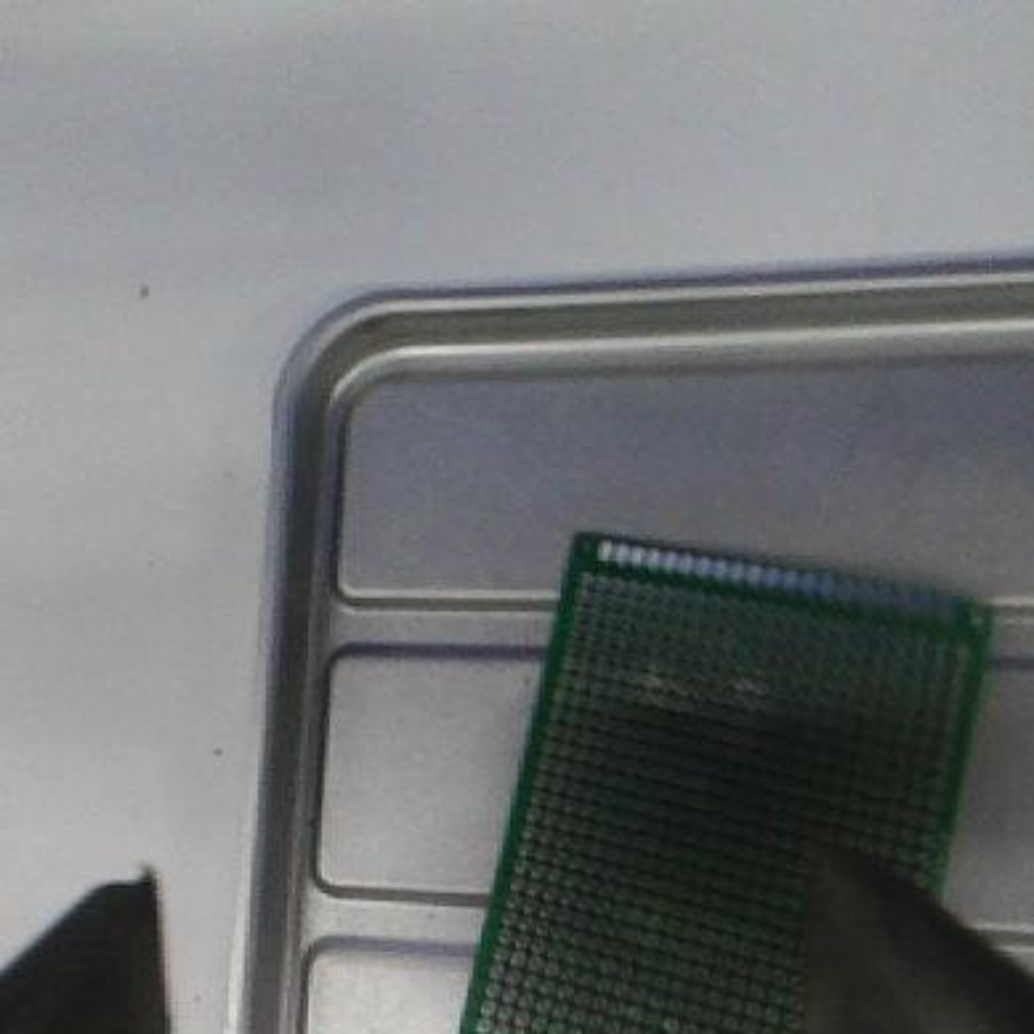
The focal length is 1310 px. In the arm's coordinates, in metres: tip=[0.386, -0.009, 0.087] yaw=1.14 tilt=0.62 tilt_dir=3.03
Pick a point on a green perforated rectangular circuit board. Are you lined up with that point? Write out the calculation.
Green perforated rectangular circuit board: pixel (734, 838)
Where the gripper would land if it went straight down: (609, 944)
Gap right in the picture ≈ 0.018 m
Gap up in the picture ≈ 0.015 m
Picture right, in the arm's axes = (cos(yaw), sin(yaw)) = (cos(1.14), sin(1.14)) = (0.418, 0.909)
Picture up, in the arm's axes = (-sin(yaw), cos(yaw)) = (-0.909, 0.418)
Move = gap right * picture right + gap up * picture up = 0.018 * (0.418, 0.909) + 0.015 * (-0.909, 0.418) = (-0.006, 0.023) m
Target = tip + move = (0.386, -0.009) + (-0.006, 0.023) = (0.380, 0.014) m
Length of the move = sqrt((-0.006)^2 + 0.023^2) = 0.024 m
Lined up (within 0.02 m)? 0.024 >= 0.02, so no
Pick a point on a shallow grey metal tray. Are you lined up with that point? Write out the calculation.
Shallow grey metal tray: pixel (314, 798)
Where the gripper would land if it went straight down: (609, 944)
Gap right in the picture ≈ -0.046 m
Gap up in the picture ≈ 0.023 m
Picture right, in the arm's axes = (cos(yaw), sin(yaw)) = (cos(1.14), sin(1.14)) = (0.418, 0.909)
Picture up, in the arm's axes = (-sin(yaw), cos(yaw)) = (-0.909, 0.418)
Move = gap right * picture right + gap up * picture up = -0.046 * (0.418, 0.909) + 0.023 * (-0.909, 0.418) = (-0.040, -0.032) m
Target = tip + move = (0.386, -0.009) + (-0.040, -0.032) = (0.346, -0.041) m
Length of the move = sqrt((-0.040)^2 + (-0.032)^2) = 0.051 m
Lined up (within 0.02 m)? 0.051 >= 0.02, so no
